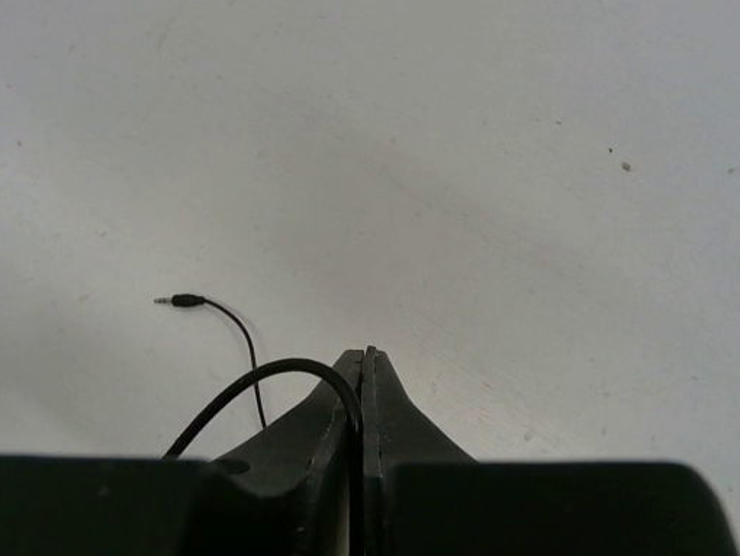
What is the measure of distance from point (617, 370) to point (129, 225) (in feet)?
1.094

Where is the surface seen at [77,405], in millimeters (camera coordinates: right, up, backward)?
(-183, -80, -356)

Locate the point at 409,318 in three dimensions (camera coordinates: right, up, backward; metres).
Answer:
(0.026, -0.026, -0.365)

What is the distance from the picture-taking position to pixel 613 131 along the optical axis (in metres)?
0.396

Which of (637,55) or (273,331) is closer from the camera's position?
(273,331)

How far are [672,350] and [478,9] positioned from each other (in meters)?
0.280

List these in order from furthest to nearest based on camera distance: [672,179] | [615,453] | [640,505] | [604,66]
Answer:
[604,66]
[672,179]
[615,453]
[640,505]

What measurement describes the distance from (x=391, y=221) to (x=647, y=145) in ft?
0.617

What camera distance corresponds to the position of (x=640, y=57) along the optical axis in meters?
0.411

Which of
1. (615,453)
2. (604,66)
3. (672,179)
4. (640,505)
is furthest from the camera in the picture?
(604,66)

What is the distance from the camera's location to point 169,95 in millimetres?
413

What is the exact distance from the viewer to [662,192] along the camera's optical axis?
0.383 metres

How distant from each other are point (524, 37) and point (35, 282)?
1.251 ft

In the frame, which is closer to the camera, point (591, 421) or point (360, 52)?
point (591, 421)

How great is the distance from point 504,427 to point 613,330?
0.312ft

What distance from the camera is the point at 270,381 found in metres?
0.358

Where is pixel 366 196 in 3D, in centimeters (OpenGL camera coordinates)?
(-0.2, 5.5, -38.8)

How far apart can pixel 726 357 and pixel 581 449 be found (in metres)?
0.113

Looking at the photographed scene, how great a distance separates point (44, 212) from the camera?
392mm

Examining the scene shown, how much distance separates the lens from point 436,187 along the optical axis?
15.29 inches

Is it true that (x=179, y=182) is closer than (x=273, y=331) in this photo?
No

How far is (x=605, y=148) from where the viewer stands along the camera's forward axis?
39.3 cm

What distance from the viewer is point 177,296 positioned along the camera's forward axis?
1.208 ft
